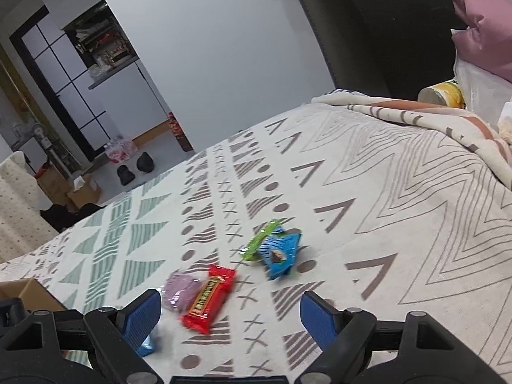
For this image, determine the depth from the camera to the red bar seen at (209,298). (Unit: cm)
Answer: 27.0
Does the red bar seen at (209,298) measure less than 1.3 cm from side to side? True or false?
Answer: False.
